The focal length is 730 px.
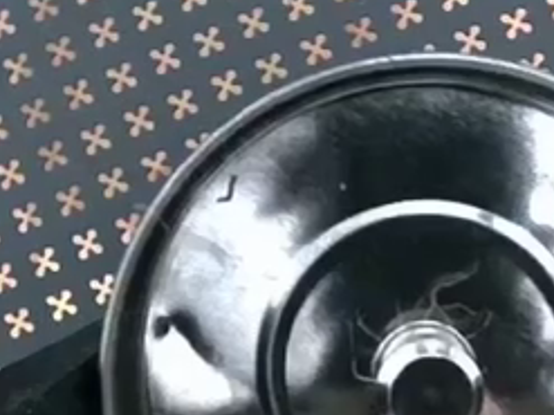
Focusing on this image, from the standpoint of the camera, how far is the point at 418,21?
16.6cm

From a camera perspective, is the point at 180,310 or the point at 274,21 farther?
the point at 274,21

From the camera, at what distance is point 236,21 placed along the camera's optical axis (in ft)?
0.568

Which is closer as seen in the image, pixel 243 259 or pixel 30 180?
pixel 243 259

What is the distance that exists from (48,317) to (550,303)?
0.435 ft

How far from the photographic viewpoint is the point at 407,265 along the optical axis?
83 mm

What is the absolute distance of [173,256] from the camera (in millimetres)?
88

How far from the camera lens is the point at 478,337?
81 mm

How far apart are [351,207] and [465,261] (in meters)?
0.015

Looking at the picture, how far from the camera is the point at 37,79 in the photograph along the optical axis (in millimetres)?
180

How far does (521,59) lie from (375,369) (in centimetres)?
10.6

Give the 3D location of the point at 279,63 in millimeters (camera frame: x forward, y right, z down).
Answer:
(172, 1, -34)

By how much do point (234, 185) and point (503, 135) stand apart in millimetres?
32

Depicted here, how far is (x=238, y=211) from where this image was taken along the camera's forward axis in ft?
0.285

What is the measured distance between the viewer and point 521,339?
0.081 meters

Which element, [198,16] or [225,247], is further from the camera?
[198,16]

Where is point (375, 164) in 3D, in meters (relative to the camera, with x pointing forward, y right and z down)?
(0.084, 0.012, -0.005)

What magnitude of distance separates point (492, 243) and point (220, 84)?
0.345 feet

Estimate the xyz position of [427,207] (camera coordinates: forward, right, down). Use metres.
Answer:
(0.083, 0.018, 0.000)

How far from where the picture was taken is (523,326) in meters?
0.081
